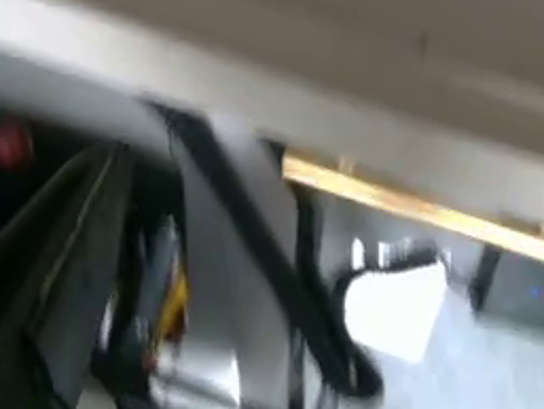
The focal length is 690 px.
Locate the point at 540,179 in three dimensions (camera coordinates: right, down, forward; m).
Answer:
(0.084, -0.008, 0.207)

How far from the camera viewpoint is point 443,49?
34.4cm

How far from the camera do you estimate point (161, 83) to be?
0.691 ft

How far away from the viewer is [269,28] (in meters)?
0.228

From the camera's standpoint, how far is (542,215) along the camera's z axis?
0.210 meters

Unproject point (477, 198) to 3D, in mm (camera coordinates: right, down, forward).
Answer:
(65, -2, 212)

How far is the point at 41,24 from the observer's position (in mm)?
209

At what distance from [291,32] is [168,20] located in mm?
41

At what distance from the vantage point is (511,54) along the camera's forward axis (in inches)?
13.39

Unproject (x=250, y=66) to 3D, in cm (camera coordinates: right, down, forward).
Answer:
(-0.6, -4.2, 20.8)

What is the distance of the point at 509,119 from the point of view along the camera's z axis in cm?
22.0

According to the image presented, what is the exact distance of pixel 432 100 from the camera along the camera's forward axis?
22.3 centimetres

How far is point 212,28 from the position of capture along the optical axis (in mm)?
229
